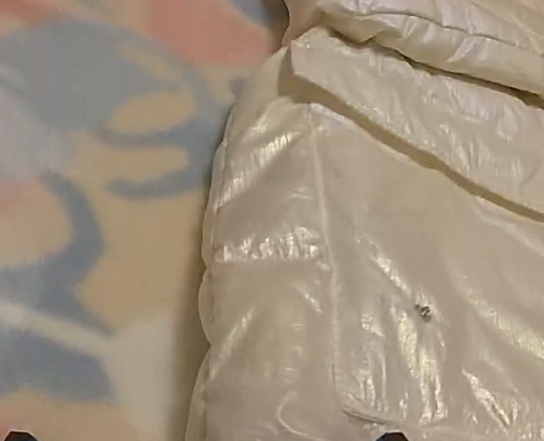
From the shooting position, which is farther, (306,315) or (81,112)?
(81,112)

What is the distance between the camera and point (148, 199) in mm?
223

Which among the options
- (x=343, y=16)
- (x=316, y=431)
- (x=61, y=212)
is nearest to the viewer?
(x=316, y=431)

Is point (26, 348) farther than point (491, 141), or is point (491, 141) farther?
point (491, 141)

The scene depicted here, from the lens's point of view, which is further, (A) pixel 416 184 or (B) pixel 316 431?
(A) pixel 416 184

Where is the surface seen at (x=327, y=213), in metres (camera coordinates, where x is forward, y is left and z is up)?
(0.197, -0.021, 0.003)

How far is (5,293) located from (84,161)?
78 mm

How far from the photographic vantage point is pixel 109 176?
0.224 metres

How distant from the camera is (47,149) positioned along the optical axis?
0.727 ft

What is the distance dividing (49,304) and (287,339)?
0.090 metres

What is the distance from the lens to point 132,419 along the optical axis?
15.9 cm

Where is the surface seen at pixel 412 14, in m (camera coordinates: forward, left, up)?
(0.306, -0.092, 0.134)

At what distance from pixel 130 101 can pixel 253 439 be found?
0.640 ft

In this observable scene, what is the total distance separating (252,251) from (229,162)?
0.053 metres

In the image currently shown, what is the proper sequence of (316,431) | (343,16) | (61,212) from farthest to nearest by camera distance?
(343,16) → (61,212) → (316,431)

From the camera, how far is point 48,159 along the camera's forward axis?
218 mm

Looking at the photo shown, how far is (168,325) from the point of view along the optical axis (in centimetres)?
18.7

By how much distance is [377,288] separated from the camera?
182 mm

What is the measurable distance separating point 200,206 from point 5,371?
0.113 m

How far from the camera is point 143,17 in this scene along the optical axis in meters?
0.311

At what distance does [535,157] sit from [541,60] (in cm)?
10.0

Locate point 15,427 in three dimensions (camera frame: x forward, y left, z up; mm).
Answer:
(141, 82, -65)

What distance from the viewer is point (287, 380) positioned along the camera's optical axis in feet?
0.451
